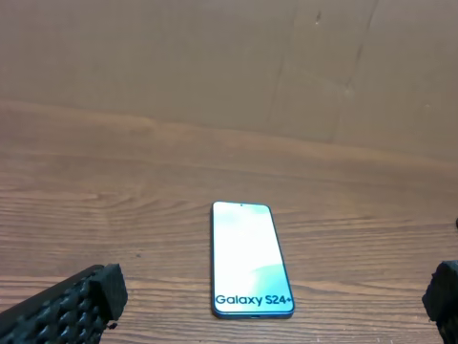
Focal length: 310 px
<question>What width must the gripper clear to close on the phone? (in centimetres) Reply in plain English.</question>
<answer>Somewhere near 7.4 centimeters.</answer>
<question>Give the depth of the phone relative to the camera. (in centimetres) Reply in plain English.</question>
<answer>The depth is 28.3 centimeters.</answer>
